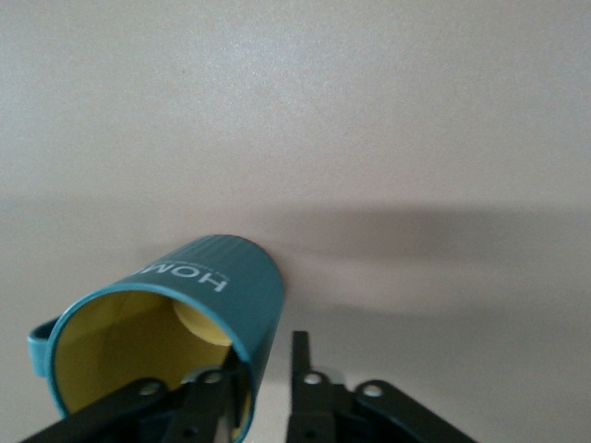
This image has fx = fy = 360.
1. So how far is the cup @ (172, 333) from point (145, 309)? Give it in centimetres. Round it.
About 2 cm.
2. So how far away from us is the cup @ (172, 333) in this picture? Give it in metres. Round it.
About 0.21 m.
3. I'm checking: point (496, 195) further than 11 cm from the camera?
Yep.
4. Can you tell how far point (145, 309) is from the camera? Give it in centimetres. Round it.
About 20 cm.
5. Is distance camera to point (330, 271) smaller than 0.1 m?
Nope.
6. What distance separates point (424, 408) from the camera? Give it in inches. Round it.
About 4 in.
